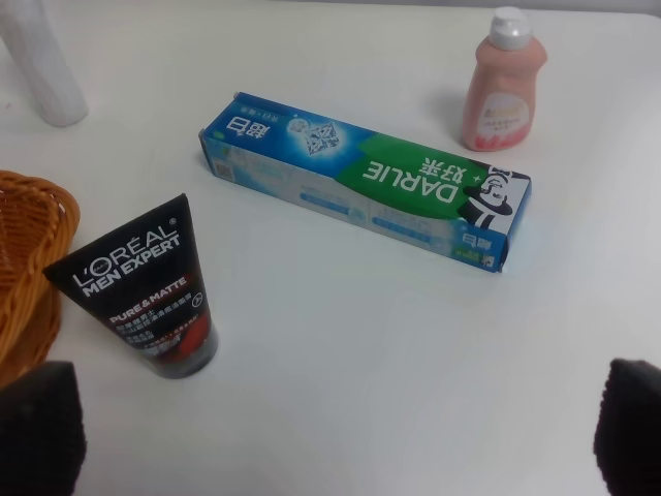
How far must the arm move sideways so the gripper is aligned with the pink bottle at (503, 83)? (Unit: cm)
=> right: 12.6 cm
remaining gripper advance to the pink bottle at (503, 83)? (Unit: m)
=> 0.344 m
